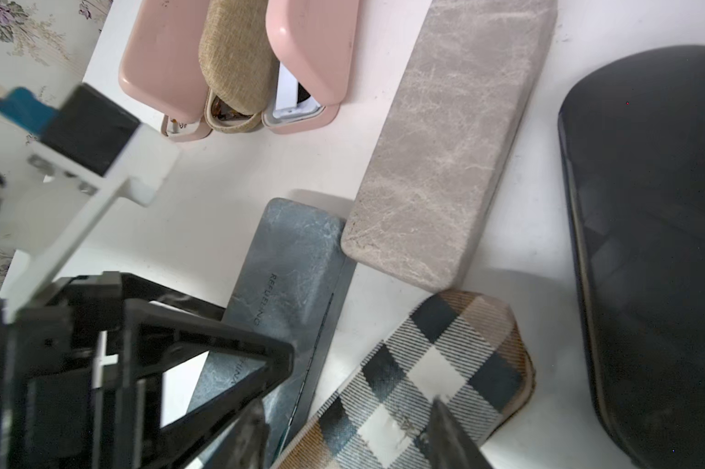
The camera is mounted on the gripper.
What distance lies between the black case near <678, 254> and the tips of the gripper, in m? Distance is 0.128 metres.
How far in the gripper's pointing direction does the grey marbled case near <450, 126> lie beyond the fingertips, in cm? 10.6 centimetres more.
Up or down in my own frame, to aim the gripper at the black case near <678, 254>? In the gripper frame, pointing straight at the black case near <678, 254> requires the gripper to move up.
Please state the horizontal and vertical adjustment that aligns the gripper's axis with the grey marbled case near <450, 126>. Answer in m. The gripper should go 0.057 metres to the right and 0.067 metres up.
